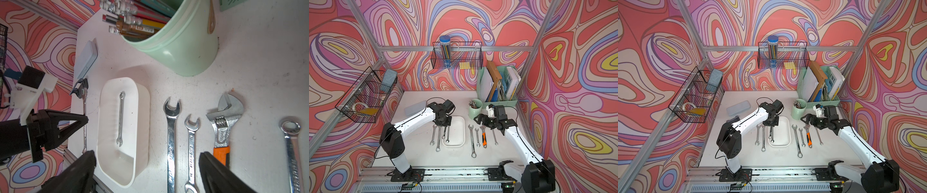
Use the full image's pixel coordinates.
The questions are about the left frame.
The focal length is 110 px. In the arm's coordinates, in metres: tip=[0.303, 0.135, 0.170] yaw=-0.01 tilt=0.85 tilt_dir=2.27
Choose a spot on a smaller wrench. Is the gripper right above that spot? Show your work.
Smaller wrench: at (120, 119)
Going straight down, the gripper lands at: (196, 132)
Gap right in the picture ≈ -0.240 m
Gap up in the picture ≈ 0.016 m
Picture right, in the arm's axes = (cos(yaw), sin(yaw)) = (cos(-0.01), sin(-0.01)) = (1.000, -0.010)
Picture up, in the arm's axes = (-sin(yaw), cos(yaw)) = (0.010, 1.000)
Move = gap right · picture right + gap up · picture up = -0.240 · (1.000, -0.010) + 0.016 · (0.010, 1.000) = (-0.240, 0.018) m
Target = tip + move = (0.303, 0.135) + (-0.240, 0.018) = (0.063, 0.153) m
Length of the move = √((-0.240)² + 0.018²) = 0.241 m
Lined up (within 0.02 m)? 0.241 ≥ 0.02, so no
